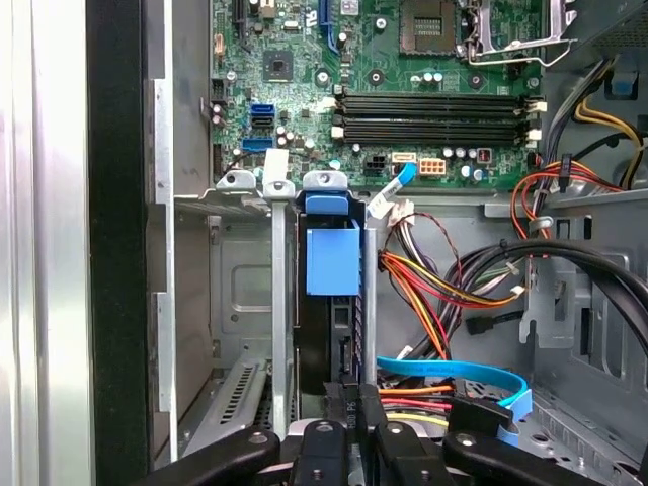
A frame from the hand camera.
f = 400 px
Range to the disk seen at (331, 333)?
6.4 in
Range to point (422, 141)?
11.4 in
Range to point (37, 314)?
5.4 in
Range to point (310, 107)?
11.5 in
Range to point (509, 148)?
11.8 in
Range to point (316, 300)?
6.3 in
